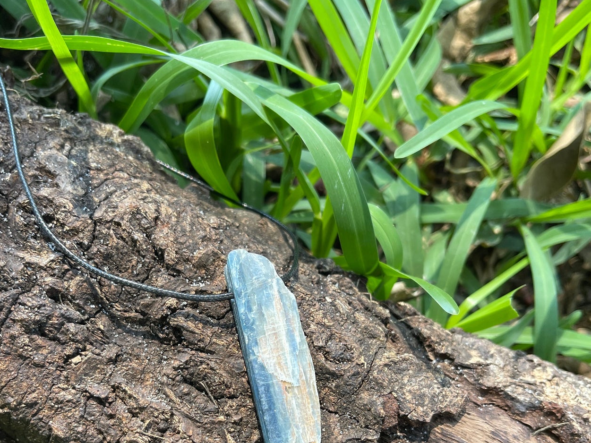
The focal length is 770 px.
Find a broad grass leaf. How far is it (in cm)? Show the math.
Position in the image: (463, 243)
Opposite edges: (432, 319), (488, 178)
Apparent size = sqrt((488 - 432)^2 + (319 - 178)^2) = 152 px
Physical size: about 4.4 cm
Depth = focal length * physical size / apparent size = 770 * 4.4 / 152 = 22.3 cm
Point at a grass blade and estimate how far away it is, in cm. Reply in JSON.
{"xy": [535, 73], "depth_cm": 21.4}
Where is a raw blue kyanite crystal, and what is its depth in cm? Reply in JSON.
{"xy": [274, 358], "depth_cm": 17.1}
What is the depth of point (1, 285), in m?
0.17
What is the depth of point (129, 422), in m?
0.17
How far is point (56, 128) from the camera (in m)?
0.19
